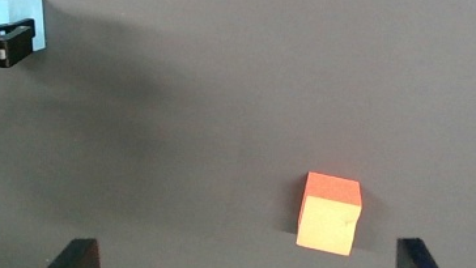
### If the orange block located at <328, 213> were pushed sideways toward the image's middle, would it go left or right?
left

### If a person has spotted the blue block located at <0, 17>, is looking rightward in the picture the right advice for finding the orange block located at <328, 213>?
yes

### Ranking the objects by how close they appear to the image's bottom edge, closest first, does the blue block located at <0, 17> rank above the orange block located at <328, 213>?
no

